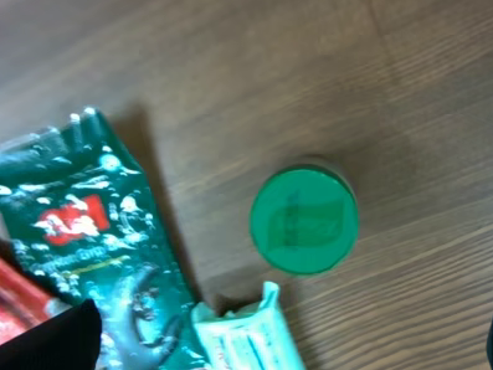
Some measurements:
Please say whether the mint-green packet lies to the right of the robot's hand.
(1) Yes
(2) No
(2)
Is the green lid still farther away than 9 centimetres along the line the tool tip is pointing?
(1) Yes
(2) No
(1)
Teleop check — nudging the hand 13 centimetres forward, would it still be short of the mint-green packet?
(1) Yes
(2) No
(1)
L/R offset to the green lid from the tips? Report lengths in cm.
Right by 0.5 centimetres.
